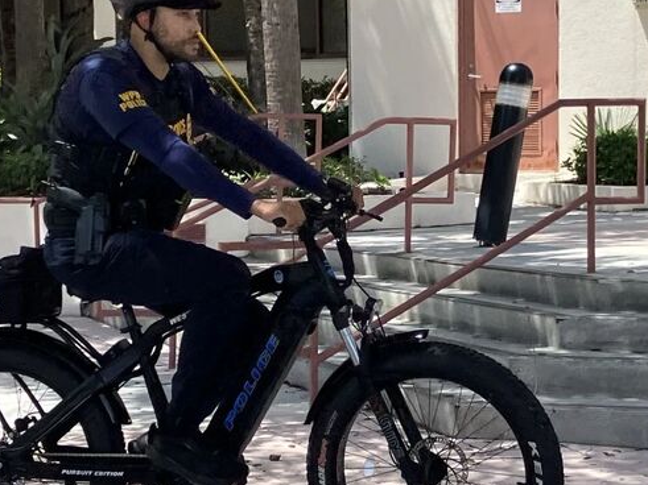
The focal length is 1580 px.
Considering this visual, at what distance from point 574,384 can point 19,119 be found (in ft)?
23.3

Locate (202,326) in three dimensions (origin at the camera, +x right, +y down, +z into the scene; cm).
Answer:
(-38, 26, 495)

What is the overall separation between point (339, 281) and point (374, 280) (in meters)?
4.54

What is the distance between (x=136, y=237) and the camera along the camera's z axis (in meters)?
4.99

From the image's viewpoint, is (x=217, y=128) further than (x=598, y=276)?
No

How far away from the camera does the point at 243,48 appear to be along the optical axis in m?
20.3

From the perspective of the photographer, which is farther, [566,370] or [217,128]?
[566,370]

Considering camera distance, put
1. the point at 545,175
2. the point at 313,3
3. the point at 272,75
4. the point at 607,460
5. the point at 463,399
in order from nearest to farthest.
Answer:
1. the point at 463,399
2. the point at 607,460
3. the point at 272,75
4. the point at 545,175
5. the point at 313,3

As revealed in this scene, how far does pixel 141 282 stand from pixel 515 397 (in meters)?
1.22

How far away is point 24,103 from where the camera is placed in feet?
42.8

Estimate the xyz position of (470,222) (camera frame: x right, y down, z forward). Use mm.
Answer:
(1126, -157, 12138)

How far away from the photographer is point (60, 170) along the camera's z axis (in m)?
5.08

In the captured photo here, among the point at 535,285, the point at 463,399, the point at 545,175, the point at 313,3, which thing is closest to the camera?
the point at 463,399

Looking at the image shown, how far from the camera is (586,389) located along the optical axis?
7.07 meters

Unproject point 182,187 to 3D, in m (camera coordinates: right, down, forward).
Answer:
(-0.44, -0.17, 4.96)

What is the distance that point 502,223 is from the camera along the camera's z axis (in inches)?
377

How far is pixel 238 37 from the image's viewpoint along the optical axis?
804 inches

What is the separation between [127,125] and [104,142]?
0.84ft

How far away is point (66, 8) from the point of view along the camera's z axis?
15.7 metres

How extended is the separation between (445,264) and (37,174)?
4369mm

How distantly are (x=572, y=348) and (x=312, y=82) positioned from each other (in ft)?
40.2

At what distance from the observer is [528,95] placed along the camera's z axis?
31.1 feet

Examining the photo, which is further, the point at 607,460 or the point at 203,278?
the point at 607,460
